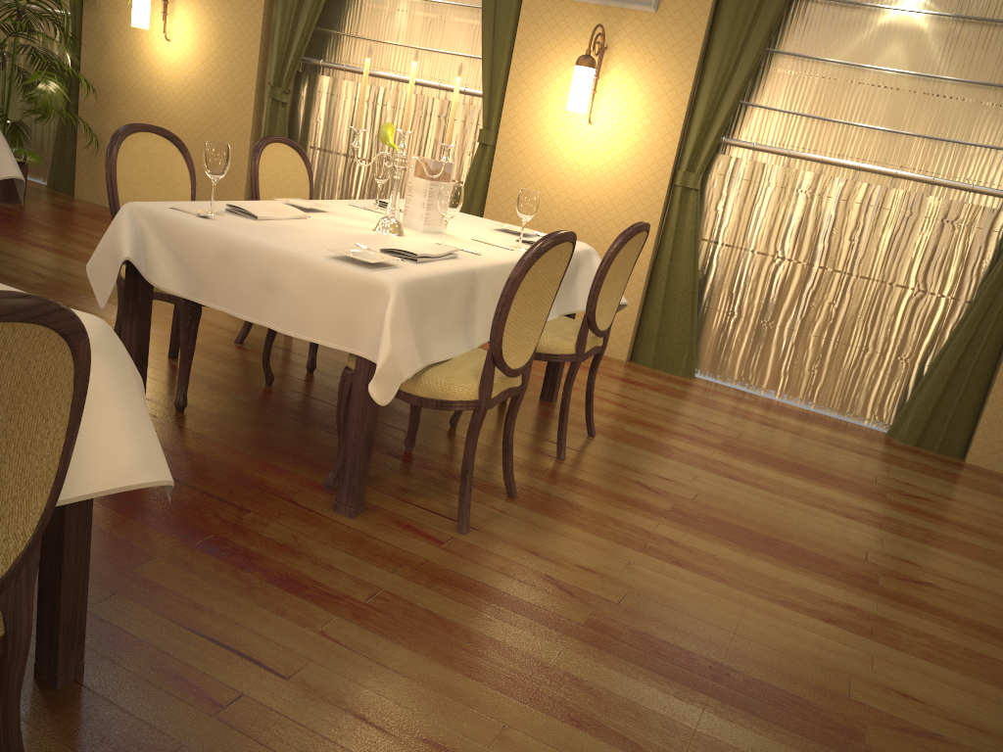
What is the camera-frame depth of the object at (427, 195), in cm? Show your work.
Edges: (432, 159), (421, 231)
Real size across the line of sight ≈ 28.2 cm
Apparent size = sqrt((432 - 421)^2 + (231 - 159)^2) = 73 px
Focal length ≈ 870 px
Distance = focal length * real size / apparent size = 870 * 28.2 / 73 = 336.1 cm
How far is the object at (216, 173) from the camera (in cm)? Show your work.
Edges: (214, 141), (213, 215)
Real size across the line of sight ≈ 24.2 cm
Apparent size = sqrt((214 - 213)^2 + (215 - 141)^2) = 74 px
Distance = focal length * real size / apparent size = 870 * 24.2 / 74 = 284.5 cm
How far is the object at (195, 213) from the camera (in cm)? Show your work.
Edges: (170, 207), (213, 216)
Real size across the line of sight ≈ 14.2 cm
Apparent size = sqrt((213 - 170)^2 + (216 - 207)^2) = 44 px
Distance = focal length * real size / apparent size = 870 * 14.2 / 44 = 280.8 cm
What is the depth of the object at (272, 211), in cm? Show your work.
Edges: (225, 206), (308, 216)
Real size across the line of sight ≈ 28.8 cm
Apparent size = sqrt((308 - 225)^2 + (216 - 206)^2) = 84 px
Distance = focal length * real size / apparent size = 870 * 28.8 / 84 = 298.3 cm
